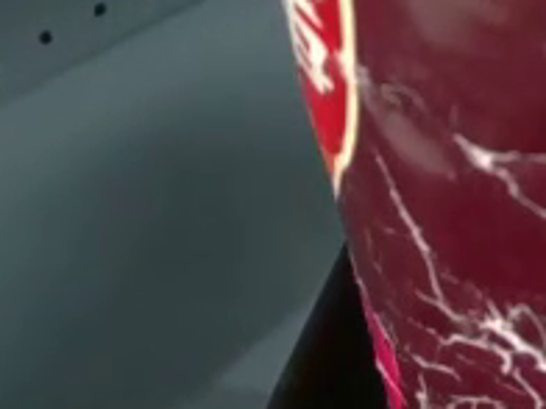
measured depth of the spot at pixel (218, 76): 38 cm.
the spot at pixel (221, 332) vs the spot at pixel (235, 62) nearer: The spot at pixel (221, 332).
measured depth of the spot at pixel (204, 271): 31 cm.
